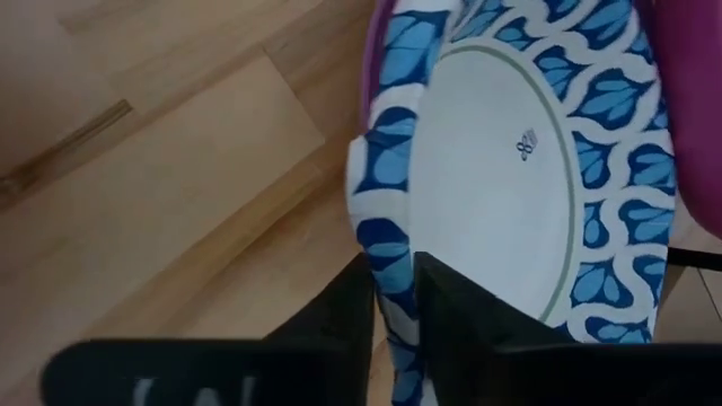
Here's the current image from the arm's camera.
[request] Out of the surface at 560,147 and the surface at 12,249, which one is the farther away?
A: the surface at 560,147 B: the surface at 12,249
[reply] A: the surface at 560,147
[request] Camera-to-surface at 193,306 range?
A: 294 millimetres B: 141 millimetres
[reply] B: 141 millimetres
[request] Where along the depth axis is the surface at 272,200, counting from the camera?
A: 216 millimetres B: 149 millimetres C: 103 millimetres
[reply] B: 149 millimetres
